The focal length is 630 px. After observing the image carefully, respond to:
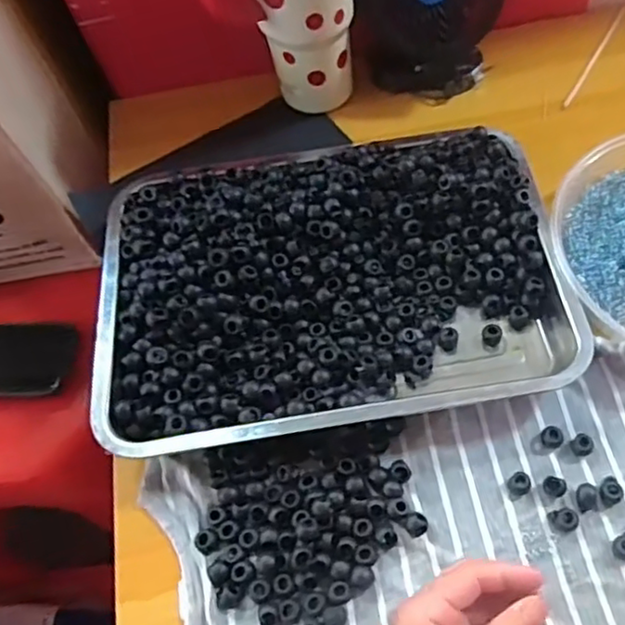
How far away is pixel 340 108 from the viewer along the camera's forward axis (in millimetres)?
629

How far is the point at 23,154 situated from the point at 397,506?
41.5cm

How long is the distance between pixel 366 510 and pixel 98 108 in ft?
1.698

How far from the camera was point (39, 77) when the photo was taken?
60.7cm

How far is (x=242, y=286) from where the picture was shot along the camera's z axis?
488 millimetres

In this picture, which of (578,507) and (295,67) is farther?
(295,67)

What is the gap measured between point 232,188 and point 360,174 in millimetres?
102

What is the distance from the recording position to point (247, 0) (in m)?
0.549

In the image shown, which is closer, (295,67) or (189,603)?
(189,603)

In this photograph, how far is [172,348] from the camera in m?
0.474

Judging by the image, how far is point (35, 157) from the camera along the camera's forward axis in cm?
58.0

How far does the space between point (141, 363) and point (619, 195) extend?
405 mm

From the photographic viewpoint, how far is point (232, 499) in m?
0.431

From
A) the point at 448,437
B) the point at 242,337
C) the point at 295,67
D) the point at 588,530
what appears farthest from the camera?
the point at 295,67

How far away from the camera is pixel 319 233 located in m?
0.504

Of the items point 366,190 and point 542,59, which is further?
point 542,59

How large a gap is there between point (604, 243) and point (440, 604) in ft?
1.020

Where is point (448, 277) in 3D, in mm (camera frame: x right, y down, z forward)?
(109, -27, 492)

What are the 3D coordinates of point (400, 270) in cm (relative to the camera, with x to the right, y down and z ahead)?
(7.1, -3.3, 50.0)

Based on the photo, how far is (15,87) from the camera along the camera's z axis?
0.568 meters

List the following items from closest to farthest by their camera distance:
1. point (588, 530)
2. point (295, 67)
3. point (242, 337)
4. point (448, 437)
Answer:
point (588, 530), point (448, 437), point (242, 337), point (295, 67)

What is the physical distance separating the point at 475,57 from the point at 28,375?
0.586 metres

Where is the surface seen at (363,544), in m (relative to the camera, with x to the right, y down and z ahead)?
(0.034, 0.152, 0.401)
